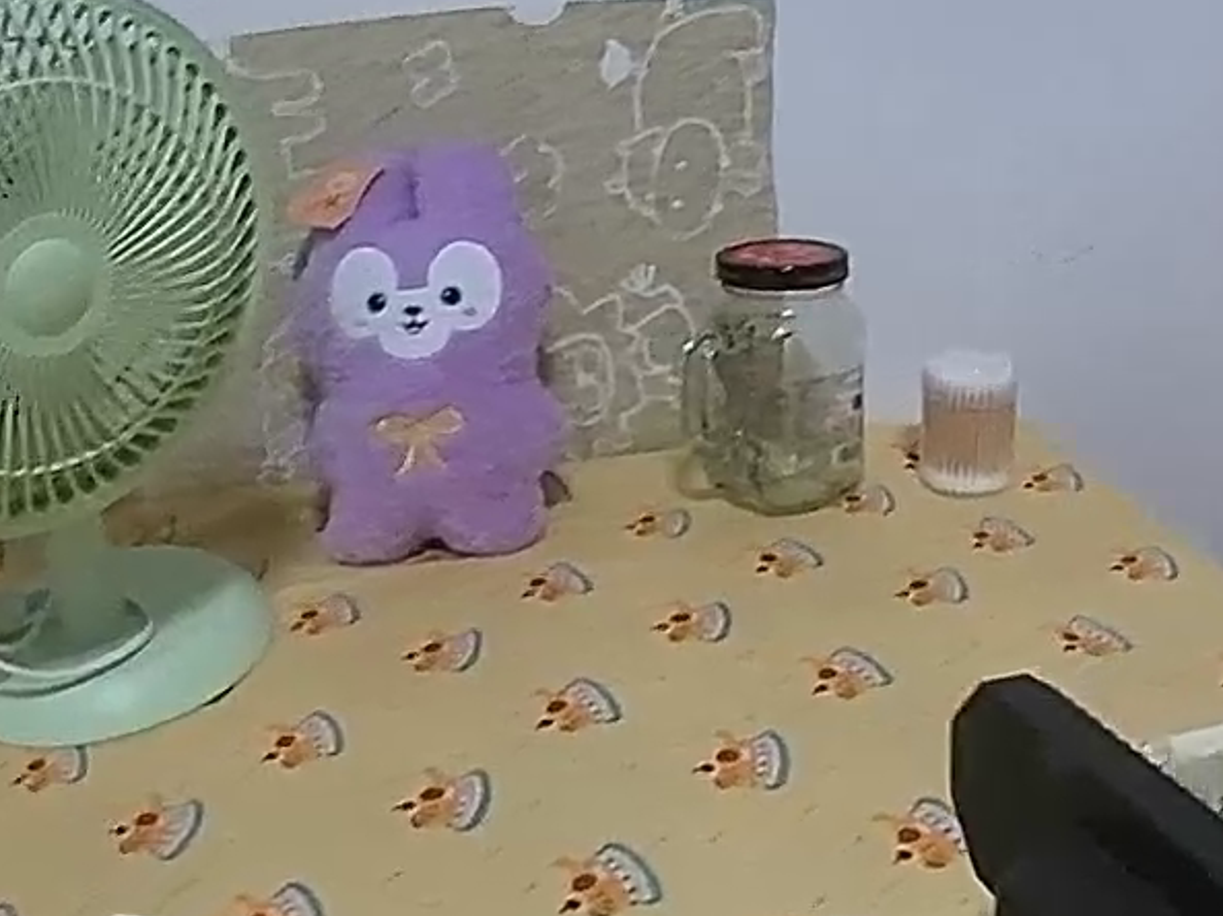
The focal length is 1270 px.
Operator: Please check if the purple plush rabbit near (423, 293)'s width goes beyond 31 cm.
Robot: no
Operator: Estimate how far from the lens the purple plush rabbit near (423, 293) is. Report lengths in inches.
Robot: 25.1 in
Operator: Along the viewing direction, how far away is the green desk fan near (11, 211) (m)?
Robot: 0.392 m
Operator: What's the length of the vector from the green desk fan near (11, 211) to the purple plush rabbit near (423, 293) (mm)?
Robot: 267 mm
